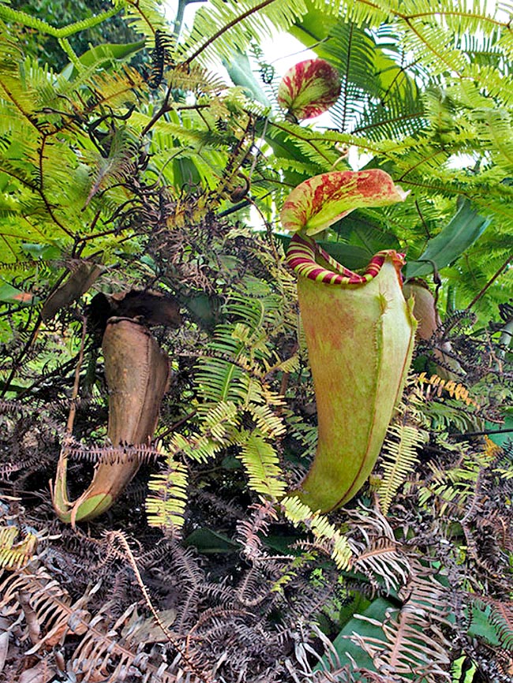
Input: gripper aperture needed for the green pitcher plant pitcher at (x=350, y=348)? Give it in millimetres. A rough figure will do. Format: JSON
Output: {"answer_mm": 69}
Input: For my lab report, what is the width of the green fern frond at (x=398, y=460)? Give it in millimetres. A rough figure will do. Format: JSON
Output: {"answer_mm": 24}
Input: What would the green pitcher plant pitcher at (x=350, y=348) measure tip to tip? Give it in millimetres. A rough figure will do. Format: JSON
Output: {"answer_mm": 218}
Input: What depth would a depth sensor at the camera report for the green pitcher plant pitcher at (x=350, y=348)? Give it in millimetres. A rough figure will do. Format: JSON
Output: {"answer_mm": 419}
